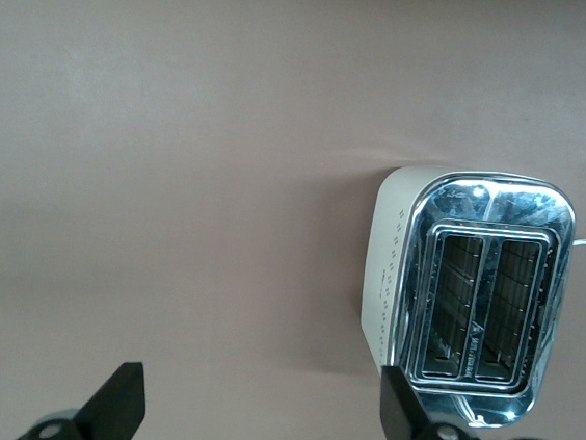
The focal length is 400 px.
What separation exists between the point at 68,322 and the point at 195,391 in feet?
0.678

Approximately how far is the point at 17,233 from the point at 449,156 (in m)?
0.588

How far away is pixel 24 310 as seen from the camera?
1.837 ft

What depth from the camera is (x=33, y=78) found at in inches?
19.99

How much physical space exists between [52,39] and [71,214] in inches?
8.72

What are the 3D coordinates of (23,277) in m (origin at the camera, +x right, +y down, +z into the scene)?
(-0.375, 0.079, 0.552)

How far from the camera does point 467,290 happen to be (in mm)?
376

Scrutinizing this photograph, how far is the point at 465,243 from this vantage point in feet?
1.225

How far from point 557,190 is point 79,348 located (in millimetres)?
620

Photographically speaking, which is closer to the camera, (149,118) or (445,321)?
(445,321)

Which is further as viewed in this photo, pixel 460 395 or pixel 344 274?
pixel 344 274

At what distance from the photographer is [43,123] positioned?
1.695 feet

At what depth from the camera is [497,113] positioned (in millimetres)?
514

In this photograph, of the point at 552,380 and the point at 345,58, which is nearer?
the point at 345,58

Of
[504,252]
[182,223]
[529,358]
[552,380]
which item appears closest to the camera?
[529,358]

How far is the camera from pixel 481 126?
0.516m

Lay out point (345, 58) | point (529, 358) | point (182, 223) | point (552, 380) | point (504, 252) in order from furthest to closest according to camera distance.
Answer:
point (552, 380) > point (182, 223) > point (345, 58) > point (504, 252) > point (529, 358)

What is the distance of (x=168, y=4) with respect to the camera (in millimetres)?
493

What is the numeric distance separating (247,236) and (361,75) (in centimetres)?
25.3

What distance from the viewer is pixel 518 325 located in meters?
0.381

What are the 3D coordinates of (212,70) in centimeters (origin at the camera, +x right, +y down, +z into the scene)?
(-10.1, -18.8, 50.6)

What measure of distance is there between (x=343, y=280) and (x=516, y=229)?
24.8 cm

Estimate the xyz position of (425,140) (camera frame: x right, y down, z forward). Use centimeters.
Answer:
(17.1, -10.2, 52.0)
